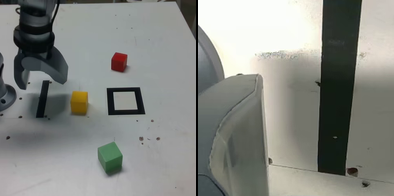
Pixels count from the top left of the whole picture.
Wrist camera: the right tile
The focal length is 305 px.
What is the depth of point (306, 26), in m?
0.173
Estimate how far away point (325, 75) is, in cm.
18.6
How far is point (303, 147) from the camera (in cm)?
22.0
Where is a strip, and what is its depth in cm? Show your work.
Position in the image: (340, 58)
Edge pixels: (321, 58), (356, 61)
Apparent size = sqrt((356 - 321)**2 + (61 - 58)**2) = 35 px
Real size ~ 2.0 cm
Distance from the camera = focal length * real size / apparent size = 305 * 2.0 / 35 = 17.4 cm
